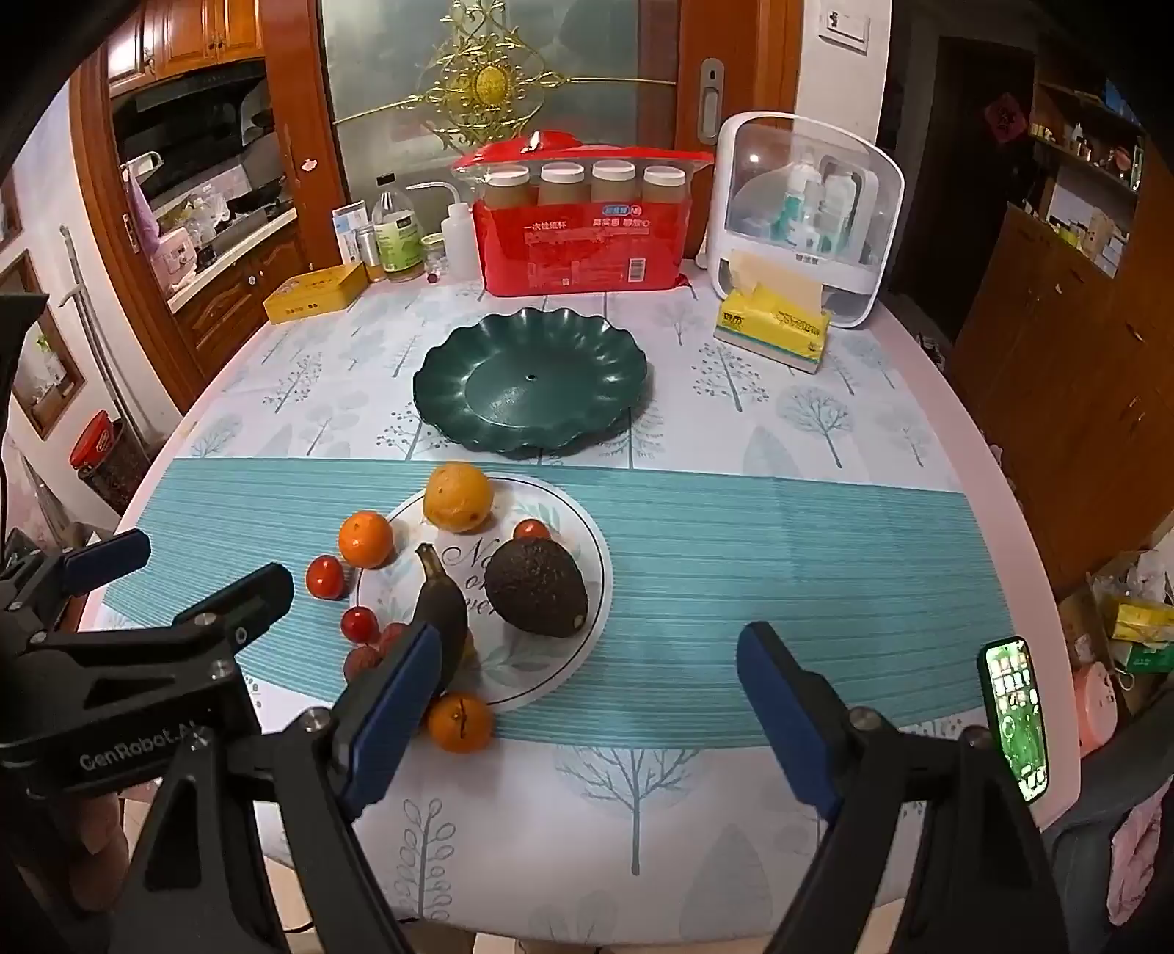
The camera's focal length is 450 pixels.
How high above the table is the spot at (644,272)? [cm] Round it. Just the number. 3
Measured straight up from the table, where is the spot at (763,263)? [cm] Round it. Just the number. 9
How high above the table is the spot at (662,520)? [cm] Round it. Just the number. 0
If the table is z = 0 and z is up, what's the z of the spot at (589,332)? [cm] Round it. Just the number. 2
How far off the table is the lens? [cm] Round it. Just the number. 29
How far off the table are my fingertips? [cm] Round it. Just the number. 17
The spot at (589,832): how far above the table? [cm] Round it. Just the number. 0
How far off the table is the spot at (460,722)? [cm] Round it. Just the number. 4
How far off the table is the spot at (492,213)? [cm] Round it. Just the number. 14
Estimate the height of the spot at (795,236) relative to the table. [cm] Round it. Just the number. 13
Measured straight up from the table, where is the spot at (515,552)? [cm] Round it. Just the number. 5
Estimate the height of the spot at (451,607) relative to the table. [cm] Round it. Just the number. 6
